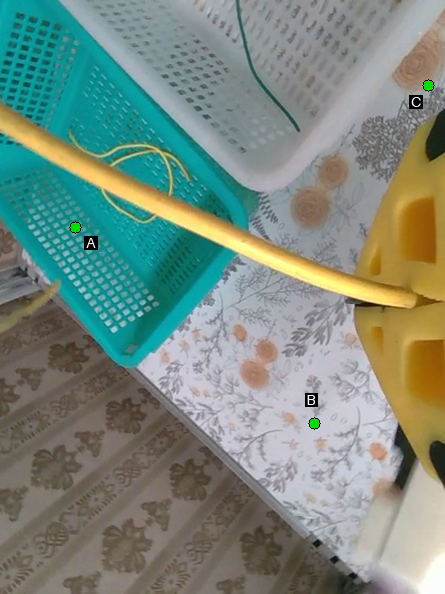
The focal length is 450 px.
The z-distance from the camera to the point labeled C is 35.9 centimeters.
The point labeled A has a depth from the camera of 57.7 centimeters.
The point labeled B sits 52.5 centimeters from the camera.
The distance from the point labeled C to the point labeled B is 36.0 centimeters.
